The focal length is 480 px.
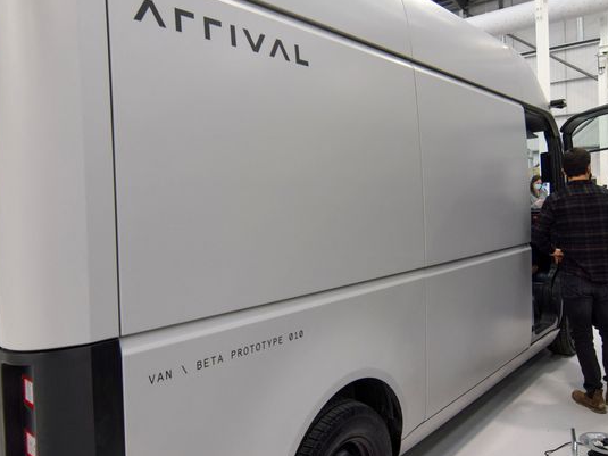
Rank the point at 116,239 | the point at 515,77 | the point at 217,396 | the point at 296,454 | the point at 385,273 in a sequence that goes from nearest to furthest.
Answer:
1. the point at 116,239
2. the point at 217,396
3. the point at 296,454
4. the point at 385,273
5. the point at 515,77

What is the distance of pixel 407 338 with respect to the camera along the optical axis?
2055mm

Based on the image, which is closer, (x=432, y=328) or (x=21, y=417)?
(x=21, y=417)

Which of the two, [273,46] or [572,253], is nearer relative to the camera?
[273,46]

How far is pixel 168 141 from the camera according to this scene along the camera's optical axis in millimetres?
1185

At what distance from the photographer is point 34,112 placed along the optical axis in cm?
98

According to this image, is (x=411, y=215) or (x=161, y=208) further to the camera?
(x=411, y=215)

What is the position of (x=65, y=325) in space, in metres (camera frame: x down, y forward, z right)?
(0.21, 1.03, -0.51)

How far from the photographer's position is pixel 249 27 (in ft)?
4.52

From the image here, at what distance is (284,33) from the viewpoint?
4.87 feet

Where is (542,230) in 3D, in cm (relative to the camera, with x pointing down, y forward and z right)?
(1, 321, 157)

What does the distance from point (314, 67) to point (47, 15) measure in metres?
0.84

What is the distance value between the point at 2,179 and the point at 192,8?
2.07 feet

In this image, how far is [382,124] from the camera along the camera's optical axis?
6.22 ft

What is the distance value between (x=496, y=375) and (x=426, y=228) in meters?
1.29

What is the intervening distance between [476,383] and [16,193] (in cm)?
246

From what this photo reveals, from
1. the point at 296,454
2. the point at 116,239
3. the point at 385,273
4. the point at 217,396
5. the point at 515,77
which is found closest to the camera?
the point at 116,239

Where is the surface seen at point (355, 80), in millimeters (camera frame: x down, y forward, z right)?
(-549, 1762, 189)

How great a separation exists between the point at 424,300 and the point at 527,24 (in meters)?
7.85

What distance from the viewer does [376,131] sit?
187 centimetres

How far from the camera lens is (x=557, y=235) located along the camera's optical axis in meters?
3.18

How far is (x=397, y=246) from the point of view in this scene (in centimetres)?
198

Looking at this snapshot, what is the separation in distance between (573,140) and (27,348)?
4.02 m
